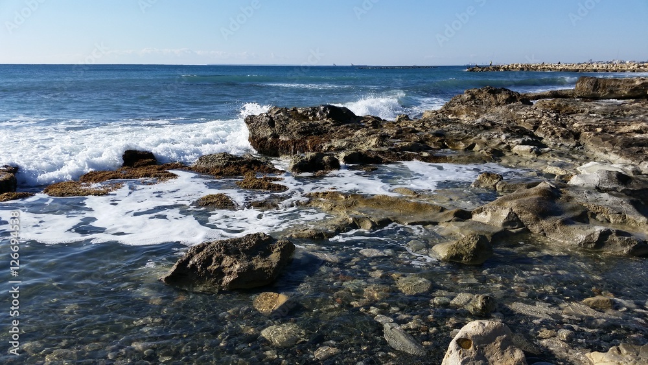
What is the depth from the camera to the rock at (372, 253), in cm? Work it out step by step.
Opposite edges: (359, 253), (385, 253)
True span across the line of sight ≈ 35.3 cm
Apparent span = 385 − 359 = 26 px
Focal length ≈ 450 px
Distance from the camera = focal length × true span ÷ apparent span = 450 × 35.3 ÷ 26 = 611.0 cm
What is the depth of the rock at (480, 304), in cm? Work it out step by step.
Opposite edges: (465, 306), (495, 306)
True span across the line of sight ≈ 32.3 cm
Apparent span = 495 − 465 = 30 px
Distance from the camera = focal length × true span ÷ apparent span = 450 × 32.3 ÷ 30 = 484.5 cm
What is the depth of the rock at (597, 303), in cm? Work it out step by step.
Opposite edges: (582, 302), (613, 302)
True span across the line of sight ≈ 33.7 cm
Apparent span = 613 − 582 = 31 px
Distance from the camera = focal length × true span ÷ apparent span = 450 × 33.7 ÷ 31 = 489.2 cm
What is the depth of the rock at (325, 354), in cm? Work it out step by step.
Opposite edges: (314, 358), (336, 348)
True span across the line of sight ≈ 22.2 cm
Apparent span = √((336 − 314)² + (358 − 348)²) = 24 px
Distance from the camera = focal length × true span ÷ apparent span = 450 × 22.2 ÷ 24 = 416.2 cm
